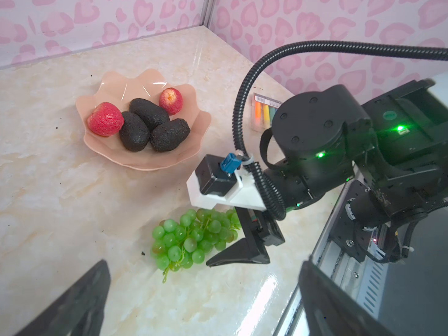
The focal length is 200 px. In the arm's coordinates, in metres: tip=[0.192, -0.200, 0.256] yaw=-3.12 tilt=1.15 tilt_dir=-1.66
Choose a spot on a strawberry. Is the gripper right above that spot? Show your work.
Strawberry: at (105, 119)
Where the gripper would land: (157, 310)
Error right in the picture: about -0.123 m
Error up in the picture: about 0.241 m
Picture right, in the arm's axes = (cos(yaw), sin(yaw)) = (cos(-3.12), sin(-3.12)) = (-1.000, -0.022)
Picture up, in the arm's axes = (-sin(yaw), cos(yaw)) = (0.022, -1.000)
Move = error right * picture right + error up * picture up = -0.123 * (-1.000, -0.022) + 0.241 * (0.022, -1.000) = (0.128, -0.238) m
New position = tip + move = (0.192, -0.200) + (0.128, -0.238) = (0.320, -0.438) m
Distance to move = sqrt(0.128^2 + (-0.238)^2) = 0.270 m
Lined up (within 0.02 m)? 0.270 >= 0.02, so no
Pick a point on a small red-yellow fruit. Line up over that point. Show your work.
Small red-yellow fruit: at (171, 100)
Where the gripper would land: (157, 310)
Error right in the picture: about -0.020 m, after correcting for the viewing angle (in raw pixels, the point is right of the landing spot)
Error up in the picture: about 0.336 m
Picture right, in the arm's axes = (cos(yaw), sin(yaw)) = (cos(-3.12), sin(-3.12)) = (-1.000, -0.022)
Picture up, in the arm's axes = (-sin(yaw), cos(yaw)) = (0.022, -1.000)
Move = error right * picture right + error up * picture up = -0.020 * (-1.000, -0.022) + 0.336 * (0.022, -1.000) = (0.027, -0.336) m
New position = tip + move = (0.192, -0.200) + (0.027, -0.336) = (0.219, -0.536) m
Distance to move = sqrt(0.027^2 + (-0.336)^2) = 0.337 m
Already lined up (within 0.02 m)? 0.337 >= 0.02, so no
